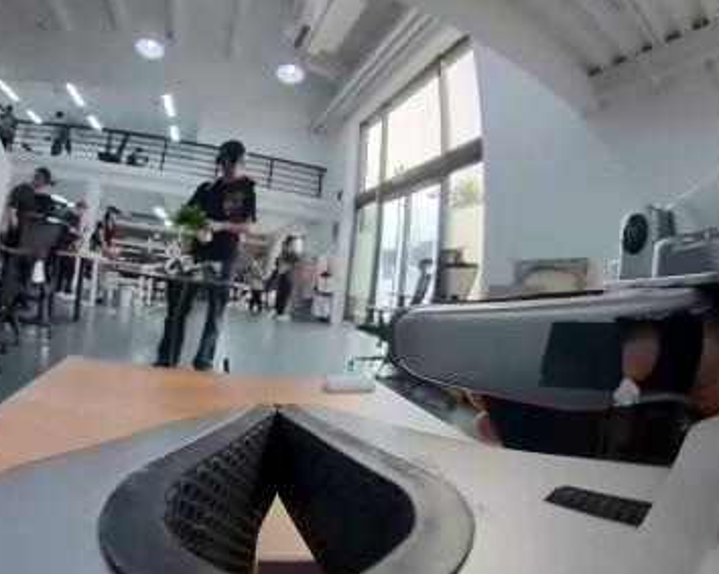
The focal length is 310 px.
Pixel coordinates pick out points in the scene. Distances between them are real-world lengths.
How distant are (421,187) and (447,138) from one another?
2.574ft

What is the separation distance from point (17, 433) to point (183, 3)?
20.802 feet

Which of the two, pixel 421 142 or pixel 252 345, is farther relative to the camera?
pixel 421 142

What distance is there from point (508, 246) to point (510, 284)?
0.355m

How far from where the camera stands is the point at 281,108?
18.569 ft

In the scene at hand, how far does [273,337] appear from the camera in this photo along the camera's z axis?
3509 mm

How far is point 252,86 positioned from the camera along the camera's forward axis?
5.264 metres

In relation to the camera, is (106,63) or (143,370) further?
(106,63)

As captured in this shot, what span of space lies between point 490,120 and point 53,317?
193.90 inches

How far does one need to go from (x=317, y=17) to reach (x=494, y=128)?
10.457ft

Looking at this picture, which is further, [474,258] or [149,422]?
[474,258]

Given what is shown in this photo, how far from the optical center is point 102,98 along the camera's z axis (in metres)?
4.264

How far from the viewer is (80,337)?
5.914 feet

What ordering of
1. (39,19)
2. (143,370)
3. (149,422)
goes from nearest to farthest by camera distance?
(149,422) < (143,370) < (39,19)

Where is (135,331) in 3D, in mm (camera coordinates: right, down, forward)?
(-2106, 489, 2420)

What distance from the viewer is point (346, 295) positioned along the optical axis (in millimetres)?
5898

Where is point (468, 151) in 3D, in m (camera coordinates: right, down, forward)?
(1.383, -1.604, 3.609)

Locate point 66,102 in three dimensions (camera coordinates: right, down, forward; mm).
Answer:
(-6146, -4064, 3928)

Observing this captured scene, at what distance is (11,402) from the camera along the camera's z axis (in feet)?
1.065

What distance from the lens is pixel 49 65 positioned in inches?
121.83

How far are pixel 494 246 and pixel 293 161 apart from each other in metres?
4.496

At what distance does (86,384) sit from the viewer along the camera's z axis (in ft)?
1.694

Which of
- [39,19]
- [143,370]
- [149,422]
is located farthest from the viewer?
[39,19]
